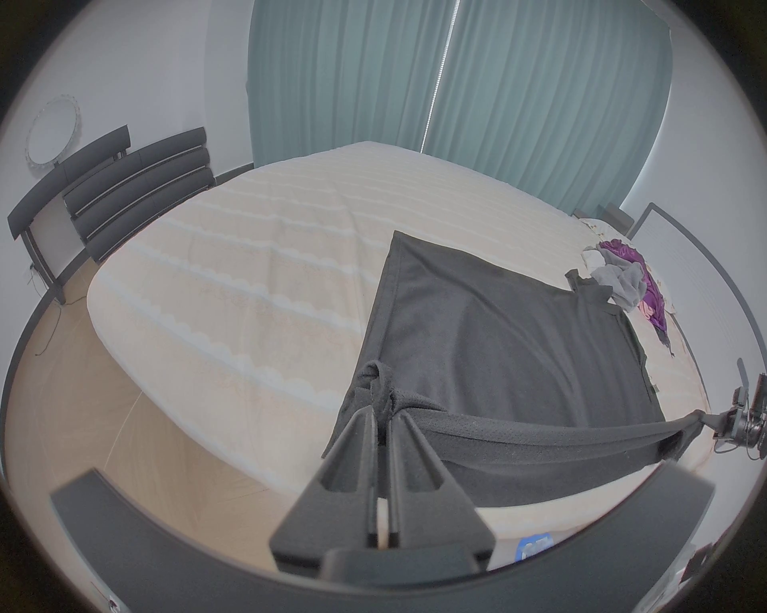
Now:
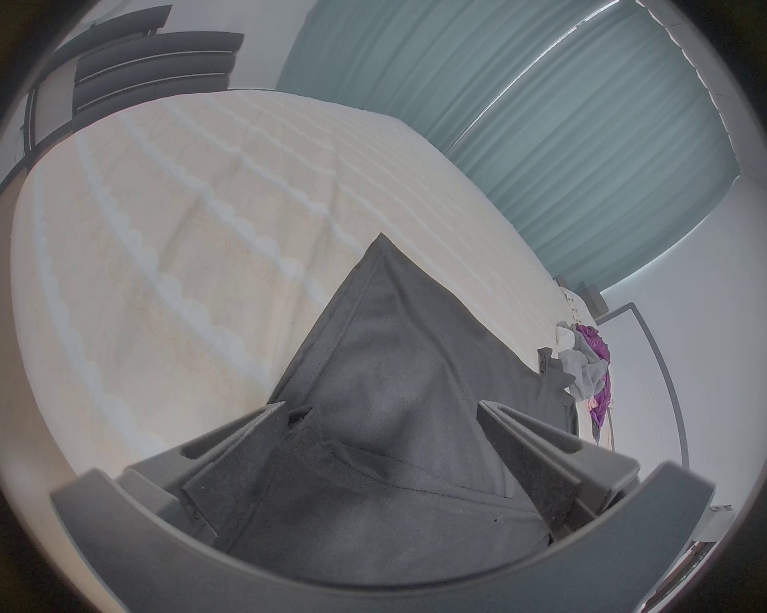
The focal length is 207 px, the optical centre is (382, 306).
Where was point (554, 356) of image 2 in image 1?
[585, 276]
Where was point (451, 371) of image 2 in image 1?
[481, 300]
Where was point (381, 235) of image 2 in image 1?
[395, 231]
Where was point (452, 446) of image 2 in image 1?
[502, 349]
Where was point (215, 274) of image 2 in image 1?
[305, 286]
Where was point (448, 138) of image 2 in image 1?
[416, 135]
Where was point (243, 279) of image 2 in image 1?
[323, 284]
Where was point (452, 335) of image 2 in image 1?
[472, 277]
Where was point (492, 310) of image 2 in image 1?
[505, 255]
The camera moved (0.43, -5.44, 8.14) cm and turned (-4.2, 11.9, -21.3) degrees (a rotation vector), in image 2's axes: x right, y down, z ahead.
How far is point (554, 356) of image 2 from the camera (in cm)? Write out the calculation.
Match in image 1: (585, 276)
Lens distortion: too large to triangulate
Estimated depth ≈ 43.1 cm
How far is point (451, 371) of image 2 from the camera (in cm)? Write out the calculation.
Match in image 1: (481, 300)
Lens distortion: small
With the camera's turn undone = (481, 300) rotated by (4.2, -11.9, 21.3) degrees = (432, 312)
Shift in y = 312 − 371 = -59 px
Pixels from centre = 312 − 306 = 6 px
Depth = (focal length × move down − pixels from centre × move ahead) / shift = (207 × (-5.44) − 6 × 8.14) / (-59) = (-1126.08 − 48.84) / (-59) = -1174.92 / (-59) = 19.9 cm
